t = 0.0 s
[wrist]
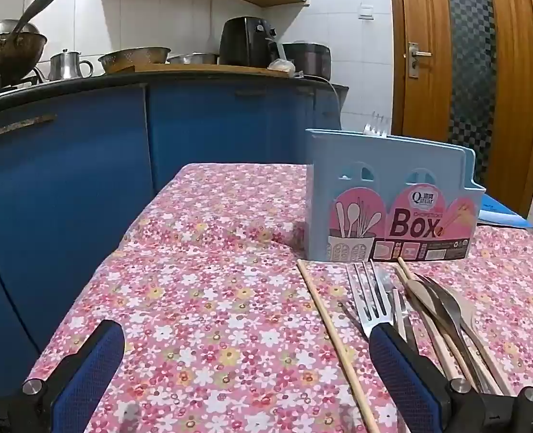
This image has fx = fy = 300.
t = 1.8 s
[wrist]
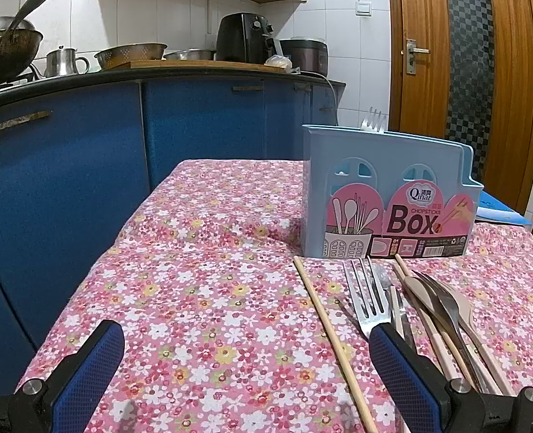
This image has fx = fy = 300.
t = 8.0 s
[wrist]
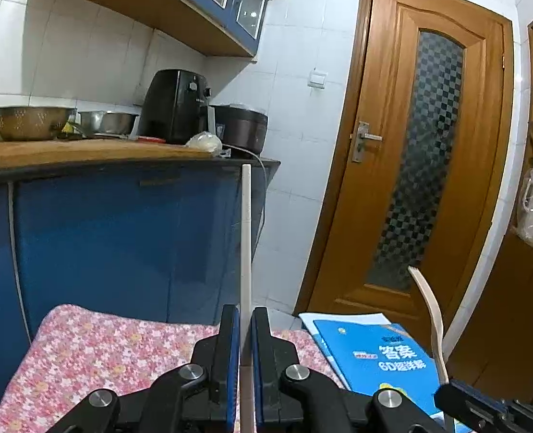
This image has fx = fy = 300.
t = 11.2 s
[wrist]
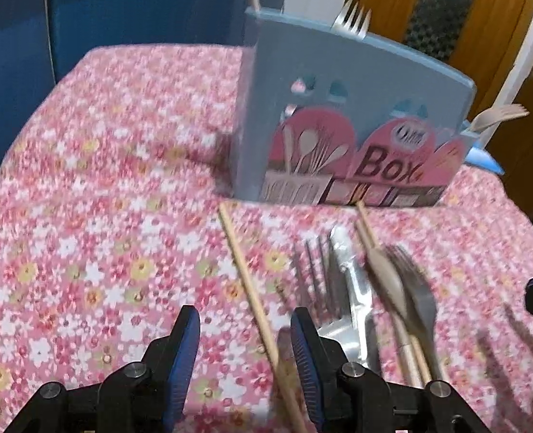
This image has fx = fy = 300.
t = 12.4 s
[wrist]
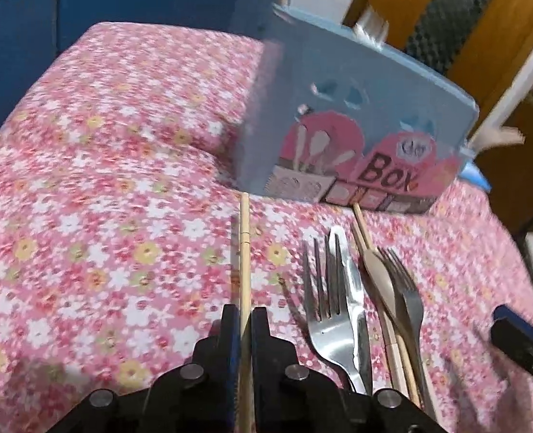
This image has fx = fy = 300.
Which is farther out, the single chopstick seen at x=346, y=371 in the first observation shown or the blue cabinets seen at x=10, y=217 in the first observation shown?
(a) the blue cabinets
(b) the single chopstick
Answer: (a)
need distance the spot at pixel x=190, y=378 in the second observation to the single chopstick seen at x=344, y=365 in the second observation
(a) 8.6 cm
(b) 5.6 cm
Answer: (a)
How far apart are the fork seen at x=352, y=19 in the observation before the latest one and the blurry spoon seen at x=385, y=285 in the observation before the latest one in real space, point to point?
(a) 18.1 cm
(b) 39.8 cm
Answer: (a)
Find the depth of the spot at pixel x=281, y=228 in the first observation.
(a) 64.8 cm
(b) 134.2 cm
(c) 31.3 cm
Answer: (c)
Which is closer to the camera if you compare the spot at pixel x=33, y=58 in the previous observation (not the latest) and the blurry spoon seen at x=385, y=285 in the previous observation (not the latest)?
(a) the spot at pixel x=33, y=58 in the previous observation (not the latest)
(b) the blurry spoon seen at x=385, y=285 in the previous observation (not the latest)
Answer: (b)
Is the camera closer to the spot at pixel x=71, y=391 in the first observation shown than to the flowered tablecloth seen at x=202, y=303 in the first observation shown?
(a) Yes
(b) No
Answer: (a)
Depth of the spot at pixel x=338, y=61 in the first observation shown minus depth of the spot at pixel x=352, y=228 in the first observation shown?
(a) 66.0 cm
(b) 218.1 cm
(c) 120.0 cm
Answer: (c)
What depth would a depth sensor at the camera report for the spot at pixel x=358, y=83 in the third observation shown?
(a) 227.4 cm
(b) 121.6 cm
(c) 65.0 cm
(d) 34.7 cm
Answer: (b)
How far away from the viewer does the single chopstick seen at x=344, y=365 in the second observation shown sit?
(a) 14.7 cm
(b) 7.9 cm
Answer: (a)
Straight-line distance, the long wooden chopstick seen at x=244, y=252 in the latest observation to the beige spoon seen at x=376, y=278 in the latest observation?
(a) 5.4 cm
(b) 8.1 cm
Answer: (b)
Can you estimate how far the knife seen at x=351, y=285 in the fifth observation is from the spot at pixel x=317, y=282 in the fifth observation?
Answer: 2.1 cm
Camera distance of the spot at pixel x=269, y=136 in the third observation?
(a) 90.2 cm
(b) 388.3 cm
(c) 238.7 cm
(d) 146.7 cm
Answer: (d)
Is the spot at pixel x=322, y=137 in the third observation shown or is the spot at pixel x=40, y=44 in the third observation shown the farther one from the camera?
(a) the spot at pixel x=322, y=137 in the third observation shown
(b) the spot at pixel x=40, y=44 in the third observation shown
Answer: (a)
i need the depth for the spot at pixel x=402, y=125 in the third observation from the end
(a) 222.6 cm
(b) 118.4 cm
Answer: (b)
